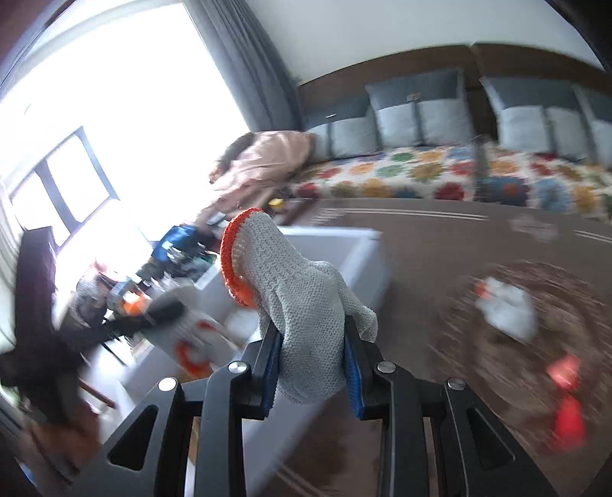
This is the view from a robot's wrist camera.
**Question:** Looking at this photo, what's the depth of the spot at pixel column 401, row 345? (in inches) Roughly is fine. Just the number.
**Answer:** 12

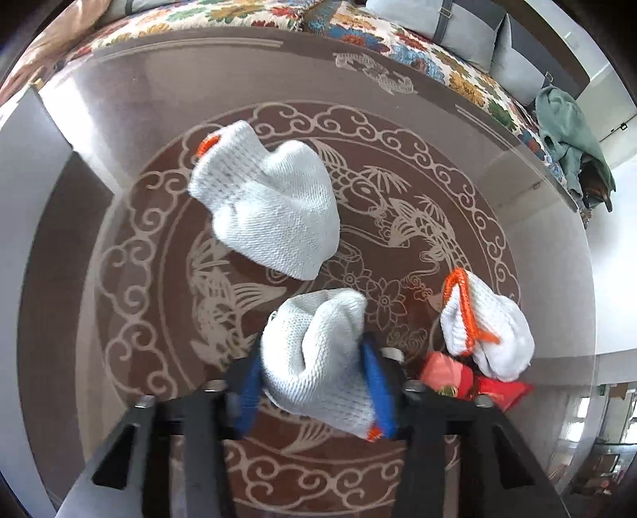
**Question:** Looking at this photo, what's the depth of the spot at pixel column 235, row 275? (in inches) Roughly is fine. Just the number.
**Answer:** 5

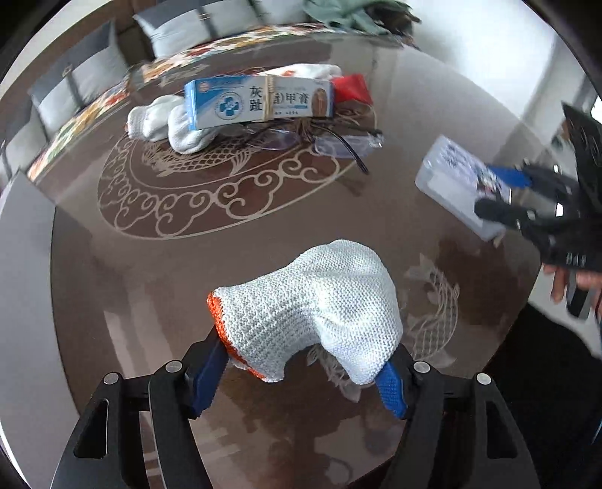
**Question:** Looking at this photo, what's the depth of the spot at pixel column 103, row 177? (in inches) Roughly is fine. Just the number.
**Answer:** 8

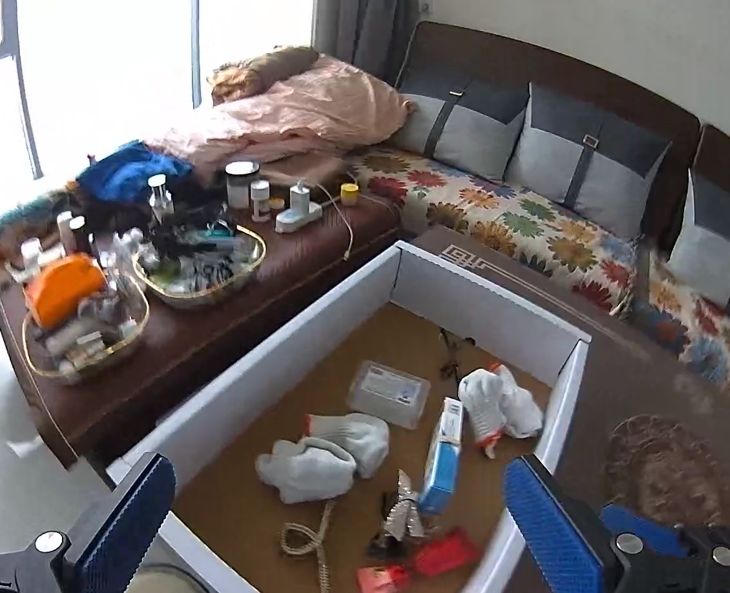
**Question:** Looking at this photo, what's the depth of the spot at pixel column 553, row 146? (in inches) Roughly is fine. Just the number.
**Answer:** 51

